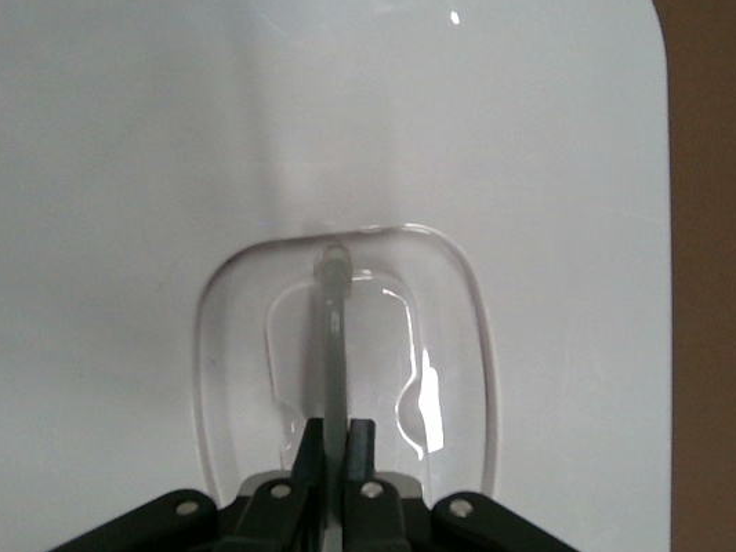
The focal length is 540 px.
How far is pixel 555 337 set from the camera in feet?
0.600

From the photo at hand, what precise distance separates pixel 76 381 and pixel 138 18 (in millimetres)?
109

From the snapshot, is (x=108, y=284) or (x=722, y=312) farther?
(x=722, y=312)

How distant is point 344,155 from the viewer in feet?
0.526

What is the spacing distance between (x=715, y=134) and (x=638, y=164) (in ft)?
0.745

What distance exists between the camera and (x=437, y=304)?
175 mm

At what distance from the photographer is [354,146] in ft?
0.526

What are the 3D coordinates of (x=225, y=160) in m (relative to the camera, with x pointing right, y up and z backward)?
(-0.042, 0.034, -0.156)

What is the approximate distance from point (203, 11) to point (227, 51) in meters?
0.012

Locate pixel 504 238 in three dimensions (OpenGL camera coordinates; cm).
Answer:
(4.4, 1.2, -17.3)

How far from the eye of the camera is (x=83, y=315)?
161 mm

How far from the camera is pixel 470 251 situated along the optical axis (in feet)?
0.564

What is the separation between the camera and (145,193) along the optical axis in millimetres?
155

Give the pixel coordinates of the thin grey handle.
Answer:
[333,331]

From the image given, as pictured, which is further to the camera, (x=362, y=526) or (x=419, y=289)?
(x=419, y=289)

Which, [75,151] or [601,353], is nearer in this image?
[75,151]

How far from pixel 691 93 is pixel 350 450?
333 mm

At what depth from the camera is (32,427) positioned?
0.166 m
